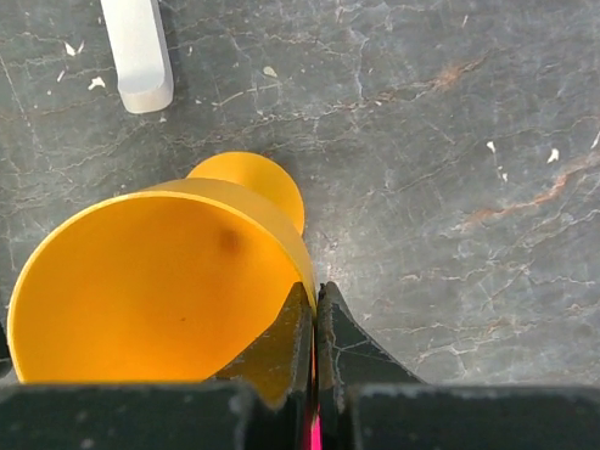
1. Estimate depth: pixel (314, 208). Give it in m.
0.333 m
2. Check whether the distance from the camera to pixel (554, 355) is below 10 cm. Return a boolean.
False
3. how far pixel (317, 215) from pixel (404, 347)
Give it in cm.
12.0 cm
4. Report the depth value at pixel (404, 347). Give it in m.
0.351 m
